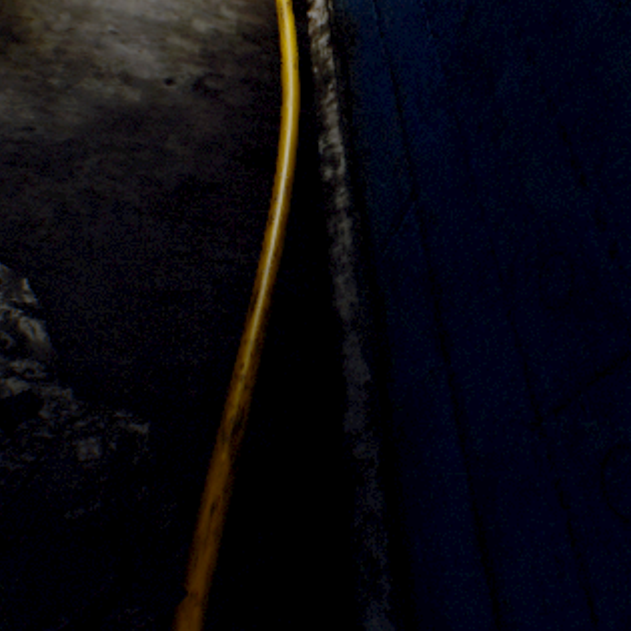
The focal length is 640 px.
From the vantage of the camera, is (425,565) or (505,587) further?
(425,565)

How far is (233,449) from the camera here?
198 cm

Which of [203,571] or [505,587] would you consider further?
[203,571]

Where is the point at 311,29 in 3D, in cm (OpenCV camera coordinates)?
(-2, -149, 314)

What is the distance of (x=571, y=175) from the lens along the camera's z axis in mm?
1152

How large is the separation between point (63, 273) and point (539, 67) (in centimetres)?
162

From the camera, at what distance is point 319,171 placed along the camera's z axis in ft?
8.83

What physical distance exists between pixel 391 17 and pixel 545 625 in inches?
76.2

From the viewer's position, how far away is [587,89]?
1107mm

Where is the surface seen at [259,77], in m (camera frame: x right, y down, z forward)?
(-0.26, -1.13, 2.92)

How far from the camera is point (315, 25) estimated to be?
3134mm

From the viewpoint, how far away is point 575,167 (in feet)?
3.74

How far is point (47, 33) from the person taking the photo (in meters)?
2.71

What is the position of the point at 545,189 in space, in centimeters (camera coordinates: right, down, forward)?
(47, -26, 124)

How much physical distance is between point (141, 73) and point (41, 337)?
1283 mm

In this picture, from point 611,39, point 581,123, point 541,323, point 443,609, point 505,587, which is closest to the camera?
point 611,39

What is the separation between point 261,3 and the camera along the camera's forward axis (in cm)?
322

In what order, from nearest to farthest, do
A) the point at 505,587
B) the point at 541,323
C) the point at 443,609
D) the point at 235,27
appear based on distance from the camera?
the point at 541,323, the point at 505,587, the point at 443,609, the point at 235,27

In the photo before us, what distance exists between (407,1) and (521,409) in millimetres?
1491

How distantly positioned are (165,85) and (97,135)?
1.37 ft

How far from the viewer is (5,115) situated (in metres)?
2.44

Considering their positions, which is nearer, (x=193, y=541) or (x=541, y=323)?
(x=541, y=323)

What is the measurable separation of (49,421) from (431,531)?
104cm
